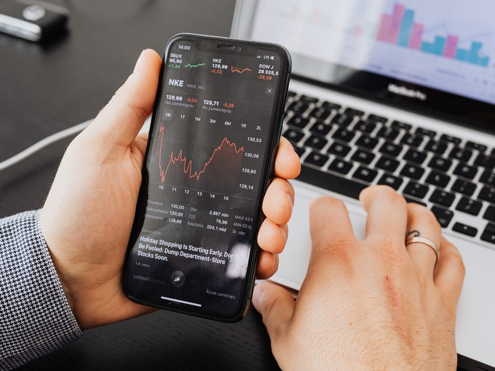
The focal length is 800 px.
<question>Distance of the black keyboard key seen at 330,182 from the lens? Tell me briefly.</question>
<answer>52.3 centimeters or so.</answer>
<question>Is it the case that the black key fob seen at 27,18 is closer to the camera than the smartphone?</question>
<answer>no</answer>
<question>Could you work out the distance between the smartphone seen at 207,177 and the black keyboard key seen at 330,182? Tell me briefly.</question>
<answer>~10.6 centimeters</answer>
<question>how far the point at 28,232 from the laptop keyboard seen at 423,169
Tell me briefly.</question>
<answer>Close to 25.1 centimeters.</answer>
<question>Is the black phone frame nearer to the camera than the laptop keyboard, or the other way round? Answer in a sentence.</question>
<answer>That's the black phone frame.</answer>
<question>In terms of distance from the camera, by what margin does the point at 490,185 exceed the point at 207,124? Answer in a sentence.</question>
<answer>I'd say 6.9 centimeters.</answer>
<question>How far away from the viewer does the point at 28,232 sit? Tell me briefly.</question>
<answer>42.8 centimeters.</answer>
